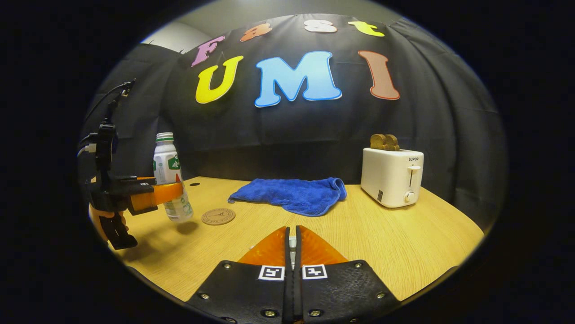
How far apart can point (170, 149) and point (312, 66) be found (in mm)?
629

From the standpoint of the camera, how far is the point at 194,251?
0.17 meters

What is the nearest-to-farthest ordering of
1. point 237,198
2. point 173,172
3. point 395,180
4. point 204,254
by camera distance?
point 204,254 < point 173,172 < point 395,180 < point 237,198

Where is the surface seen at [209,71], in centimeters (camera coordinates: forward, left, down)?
(57.1, 46.8, -62.7)

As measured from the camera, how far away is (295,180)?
52.3 centimetres

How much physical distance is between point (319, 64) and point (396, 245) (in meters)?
0.74

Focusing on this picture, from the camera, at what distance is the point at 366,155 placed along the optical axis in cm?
45.6

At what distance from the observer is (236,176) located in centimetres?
66.1

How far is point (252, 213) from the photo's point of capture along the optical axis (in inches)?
13.72

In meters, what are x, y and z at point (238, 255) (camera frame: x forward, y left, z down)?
(0.184, 0.082, 0.168)

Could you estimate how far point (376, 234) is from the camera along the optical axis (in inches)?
8.36

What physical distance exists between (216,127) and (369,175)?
700 mm

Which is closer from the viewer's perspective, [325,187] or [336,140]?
[325,187]

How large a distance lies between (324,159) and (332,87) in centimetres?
35.0

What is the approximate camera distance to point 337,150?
0.55 meters

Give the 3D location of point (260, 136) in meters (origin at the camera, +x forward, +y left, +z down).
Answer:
(0.592, 0.118, -0.141)

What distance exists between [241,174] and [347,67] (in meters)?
0.76

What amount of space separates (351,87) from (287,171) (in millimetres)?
501

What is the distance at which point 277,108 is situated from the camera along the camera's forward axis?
0.55 metres

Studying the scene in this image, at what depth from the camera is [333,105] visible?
1.679ft

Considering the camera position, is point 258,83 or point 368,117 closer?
point 368,117

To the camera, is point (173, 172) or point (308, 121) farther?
point (308, 121)

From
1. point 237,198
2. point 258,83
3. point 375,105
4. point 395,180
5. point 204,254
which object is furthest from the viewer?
point 258,83
